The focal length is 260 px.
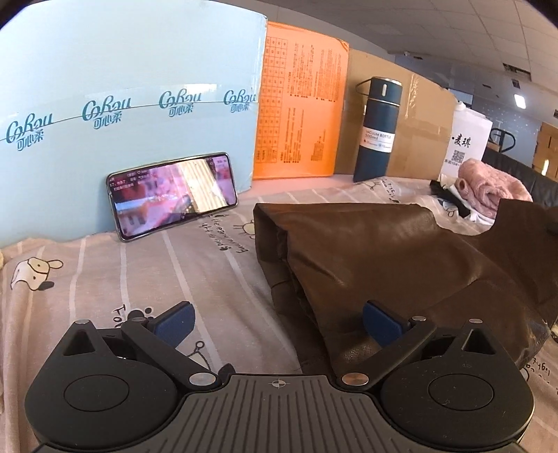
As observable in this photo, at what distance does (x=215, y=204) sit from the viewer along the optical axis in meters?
0.30

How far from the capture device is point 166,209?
0.26 m

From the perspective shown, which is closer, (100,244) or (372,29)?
(100,244)

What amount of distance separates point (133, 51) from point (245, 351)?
283 millimetres

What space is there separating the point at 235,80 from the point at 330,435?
0.34 metres

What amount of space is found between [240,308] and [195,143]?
0.664 feet

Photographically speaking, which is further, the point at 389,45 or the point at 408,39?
the point at 389,45

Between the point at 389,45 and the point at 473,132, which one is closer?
the point at 473,132

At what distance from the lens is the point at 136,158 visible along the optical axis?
231 mm

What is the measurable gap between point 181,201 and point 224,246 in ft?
0.28

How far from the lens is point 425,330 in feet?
0.27

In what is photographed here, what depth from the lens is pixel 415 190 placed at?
46.8cm

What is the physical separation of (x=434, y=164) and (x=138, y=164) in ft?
2.25

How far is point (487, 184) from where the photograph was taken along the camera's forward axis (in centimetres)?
33.9

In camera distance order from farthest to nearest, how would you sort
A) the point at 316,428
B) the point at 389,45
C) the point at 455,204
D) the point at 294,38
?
the point at 389,45, the point at 455,204, the point at 294,38, the point at 316,428

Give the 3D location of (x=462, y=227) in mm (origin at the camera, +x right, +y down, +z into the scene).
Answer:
(287, -20, 336)

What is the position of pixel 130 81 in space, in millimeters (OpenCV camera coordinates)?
(-147, -156, 190)

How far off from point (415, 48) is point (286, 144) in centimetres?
514.5

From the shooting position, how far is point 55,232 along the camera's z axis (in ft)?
0.63

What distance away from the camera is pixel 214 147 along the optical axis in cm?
29.7

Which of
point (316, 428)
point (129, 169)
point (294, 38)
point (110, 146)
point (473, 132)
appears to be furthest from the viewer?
point (473, 132)

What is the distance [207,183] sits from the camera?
0.953 ft

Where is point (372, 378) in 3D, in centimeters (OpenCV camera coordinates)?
(2.5, 3.8, 6.0)
